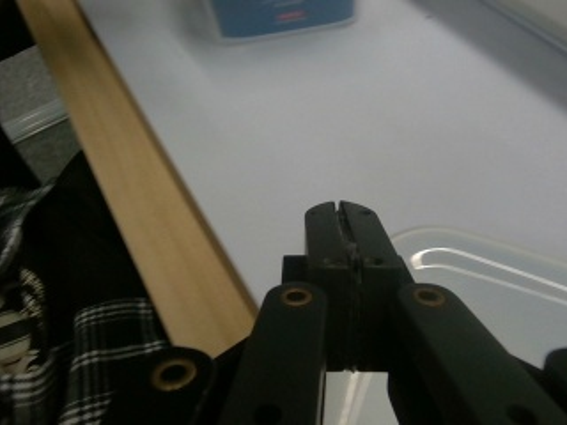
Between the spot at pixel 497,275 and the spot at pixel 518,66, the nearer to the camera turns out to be the spot at pixel 497,275.
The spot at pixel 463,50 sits 26.3 cm from the camera.
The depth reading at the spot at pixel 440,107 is 24.2 cm.
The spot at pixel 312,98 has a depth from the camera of 25.7 cm.
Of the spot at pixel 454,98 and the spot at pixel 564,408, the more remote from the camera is the spot at pixel 454,98.
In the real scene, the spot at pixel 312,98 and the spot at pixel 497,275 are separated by 15.6 cm, point to point.
